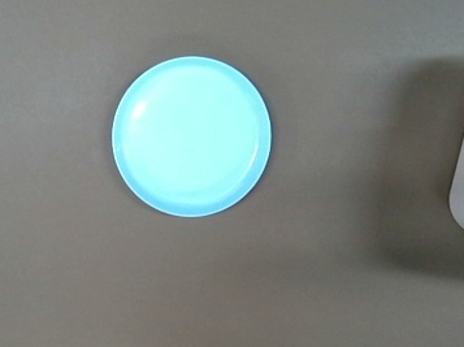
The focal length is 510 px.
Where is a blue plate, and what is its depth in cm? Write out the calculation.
Location: (191, 126)
Endpoints: (191, 57), (191, 216)
Size in the image = 216 - 57 = 159 px
True size ~ 18.5 cm
Distance from the camera = focal length * true size / size in the image = 510 * 18.5 / 159 = 59.3 cm
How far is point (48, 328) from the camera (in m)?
0.659
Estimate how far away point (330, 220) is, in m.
0.618
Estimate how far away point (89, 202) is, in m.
0.628
